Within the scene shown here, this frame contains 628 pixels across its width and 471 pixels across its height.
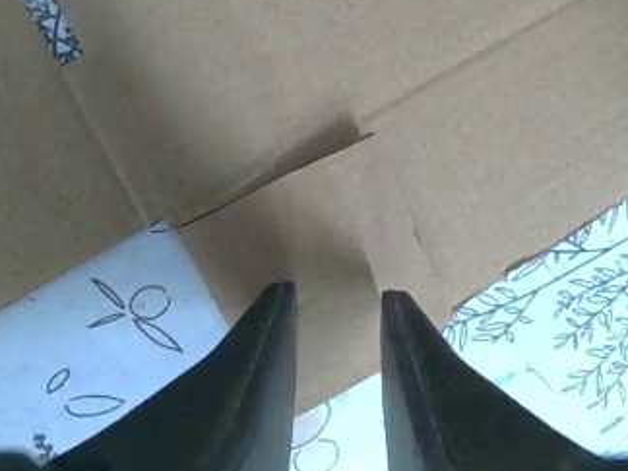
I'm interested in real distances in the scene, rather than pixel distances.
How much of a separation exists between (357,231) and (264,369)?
47 millimetres

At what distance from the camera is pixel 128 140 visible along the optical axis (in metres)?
0.138

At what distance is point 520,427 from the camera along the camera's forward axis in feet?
0.282

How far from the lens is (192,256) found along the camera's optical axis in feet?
0.488

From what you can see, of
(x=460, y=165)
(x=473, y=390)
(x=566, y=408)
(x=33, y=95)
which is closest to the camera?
(x=473, y=390)

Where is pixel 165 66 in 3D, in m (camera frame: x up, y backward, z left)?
(0.028, -0.136, 0.024)

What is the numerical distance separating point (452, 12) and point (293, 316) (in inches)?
2.48

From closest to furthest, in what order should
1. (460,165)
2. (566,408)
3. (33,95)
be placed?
1. (33,95)
2. (460,165)
3. (566,408)

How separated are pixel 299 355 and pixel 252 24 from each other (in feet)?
0.208

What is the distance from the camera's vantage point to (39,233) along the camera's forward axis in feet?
0.452

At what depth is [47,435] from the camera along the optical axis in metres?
0.149

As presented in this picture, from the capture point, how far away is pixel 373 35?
0.148 m

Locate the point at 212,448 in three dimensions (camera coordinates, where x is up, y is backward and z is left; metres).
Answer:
(-0.020, -0.081, 0.010)

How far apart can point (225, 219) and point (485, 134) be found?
55mm

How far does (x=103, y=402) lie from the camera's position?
15.1 cm

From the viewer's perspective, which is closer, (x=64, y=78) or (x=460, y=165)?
(x=64, y=78)

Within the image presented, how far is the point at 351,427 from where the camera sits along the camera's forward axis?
17.4 centimetres

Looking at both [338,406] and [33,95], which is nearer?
[33,95]

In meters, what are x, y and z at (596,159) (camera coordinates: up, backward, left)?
(0.016, -0.176, -0.061)

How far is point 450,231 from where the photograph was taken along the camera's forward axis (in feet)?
0.550

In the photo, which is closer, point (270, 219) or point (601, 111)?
point (270, 219)
